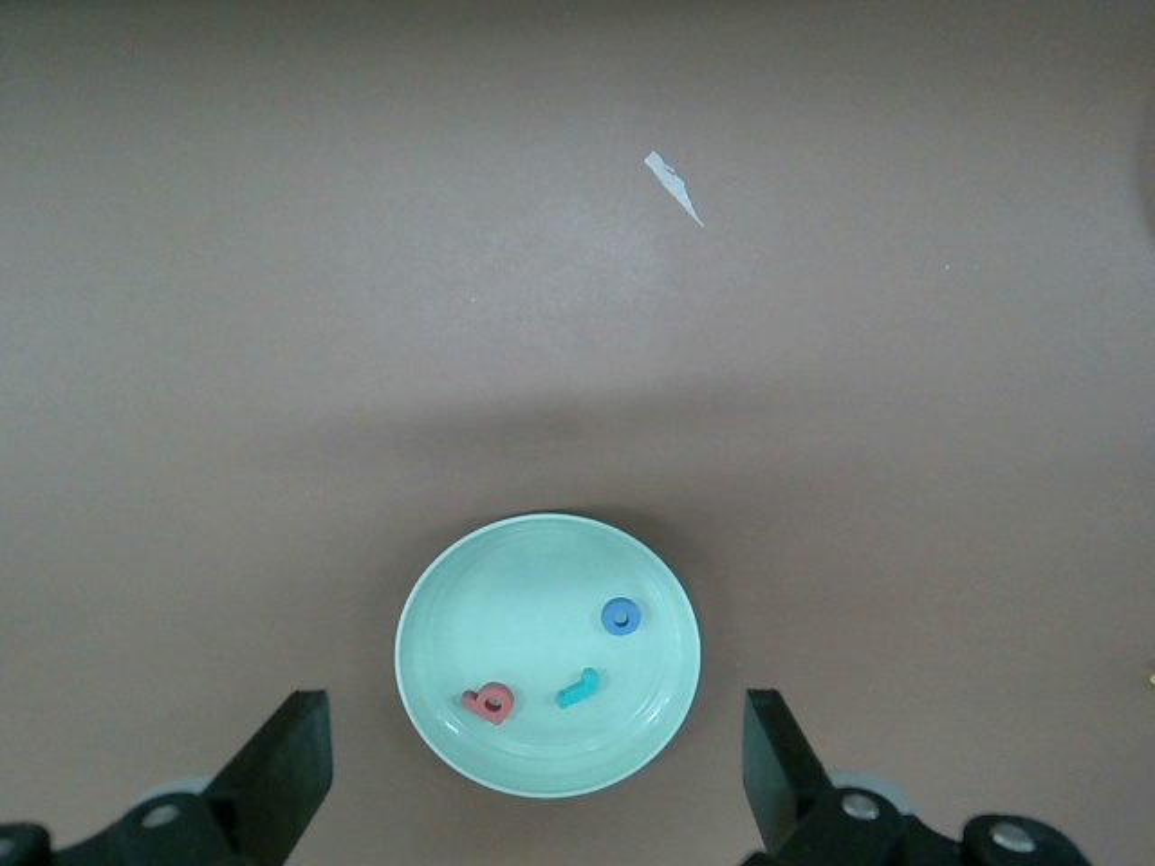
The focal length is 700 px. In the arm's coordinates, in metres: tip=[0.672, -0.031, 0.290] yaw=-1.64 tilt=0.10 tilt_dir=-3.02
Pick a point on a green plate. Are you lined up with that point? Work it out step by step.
Green plate: pixel (533, 576)
Going straight down, the gripper lands at: (558, 451)
Offset right in the image ≈ -0.018 m
Offset up in the image ≈ -0.083 m
Image right, in the arm's axes = (cos(yaw), sin(yaw)) = (cos(-1.64), sin(-1.64)) = (-0.069, -0.998)
Image up, in the arm's axes = (-sin(yaw), cos(yaw)) = (0.998, -0.069)
Move = offset right · image right + offset up · image up = -0.018 · (-0.069, -0.998) + (-0.083) · (0.998, -0.069) = (-0.082, 0.024) m
Goal = tip + move = (0.672, -0.031) + (-0.082, 0.024) = (0.590, -0.007) m
Distance to move = √((-0.082)² + 0.024²) = 0.085 m
Lined up (within 0.02 m)? 0.085 ≥ 0.02, so no
